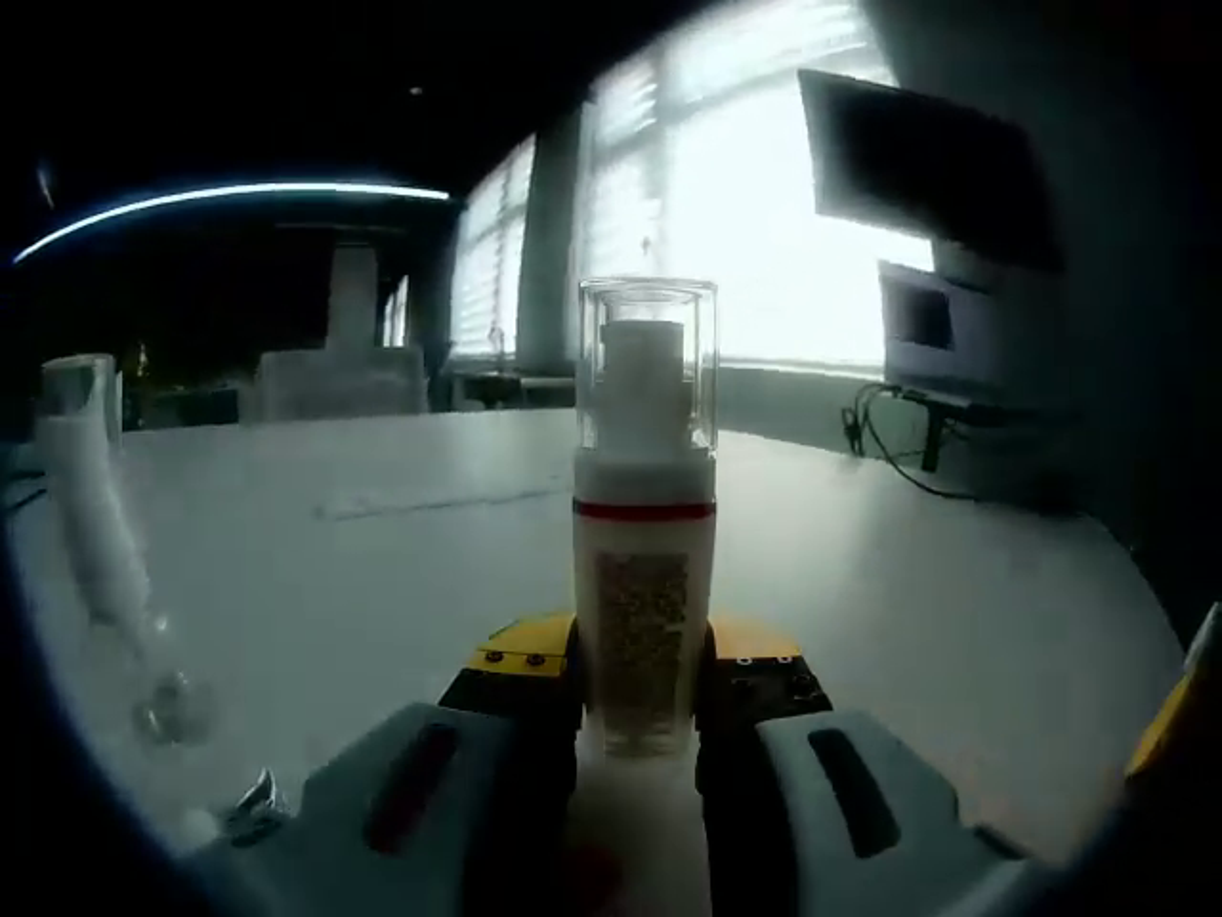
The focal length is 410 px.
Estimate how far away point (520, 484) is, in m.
0.382
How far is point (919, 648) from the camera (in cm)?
13.7
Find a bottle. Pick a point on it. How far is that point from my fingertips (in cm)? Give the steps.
Where the fingertips would meet: at (614, 600), depth ≈ 12.4 cm
Bottle: at (646, 373), depth ≈ 7.4 cm
Forward = object depth − fingertip depth = 7.4 − 12.4 = -5.0 cm
Right of the fingertips ≈ 0.7 cm
Down from the fingertips ≈ -6.3 cm
Total distance = √(forward² + right² + down²) = √((-5.0)² + 0.7² + (-6.3)²) = 8.1 cm
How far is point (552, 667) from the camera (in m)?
0.079
